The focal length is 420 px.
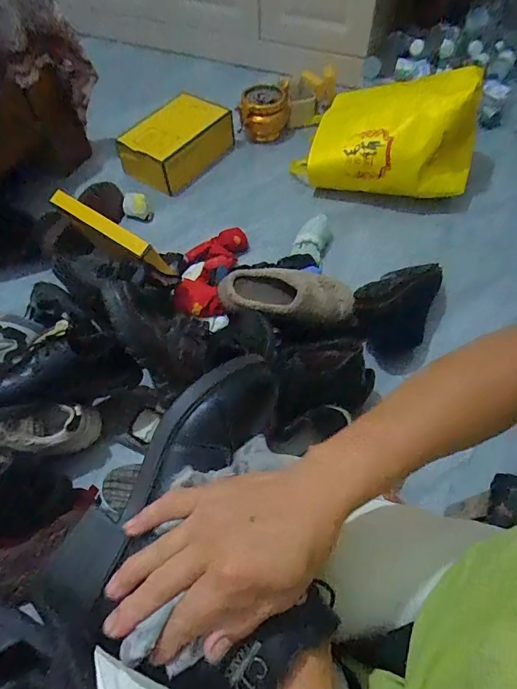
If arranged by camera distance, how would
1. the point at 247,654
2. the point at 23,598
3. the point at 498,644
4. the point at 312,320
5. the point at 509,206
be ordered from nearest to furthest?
the point at 498,644, the point at 247,654, the point at 23,598, the point at 312,320, the point at 509,206

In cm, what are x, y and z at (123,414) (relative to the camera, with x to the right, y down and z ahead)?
(-25.5, 13.1, 79.5)

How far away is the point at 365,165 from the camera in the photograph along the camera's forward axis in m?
1.00

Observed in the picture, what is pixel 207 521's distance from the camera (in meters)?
0.26

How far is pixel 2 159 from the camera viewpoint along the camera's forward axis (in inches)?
39.09

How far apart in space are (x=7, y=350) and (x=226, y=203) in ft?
2.22

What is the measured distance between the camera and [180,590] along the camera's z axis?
0.25m

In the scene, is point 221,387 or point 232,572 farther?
point 221,387

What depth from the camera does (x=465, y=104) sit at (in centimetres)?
89.6

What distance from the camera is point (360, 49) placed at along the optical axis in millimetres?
1274

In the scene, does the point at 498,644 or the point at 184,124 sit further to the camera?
the point at 184,124

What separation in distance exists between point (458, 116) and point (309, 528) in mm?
976

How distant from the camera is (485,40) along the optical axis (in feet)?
4.19

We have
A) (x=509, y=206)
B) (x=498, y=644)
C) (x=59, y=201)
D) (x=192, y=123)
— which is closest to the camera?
(x=498, y=644)

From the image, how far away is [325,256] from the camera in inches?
38.72

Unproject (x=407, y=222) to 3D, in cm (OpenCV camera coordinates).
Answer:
(37.0, -30.4, 105.0)

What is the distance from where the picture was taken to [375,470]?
0.28 m

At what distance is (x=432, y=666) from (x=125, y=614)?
20.2cm

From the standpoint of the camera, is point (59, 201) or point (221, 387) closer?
point (221, 387)

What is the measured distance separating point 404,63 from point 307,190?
0.59 m

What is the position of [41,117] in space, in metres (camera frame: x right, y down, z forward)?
(-0.611, -0.640, 1.191)

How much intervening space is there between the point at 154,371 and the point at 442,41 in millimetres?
1218

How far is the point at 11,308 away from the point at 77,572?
684 millimetres
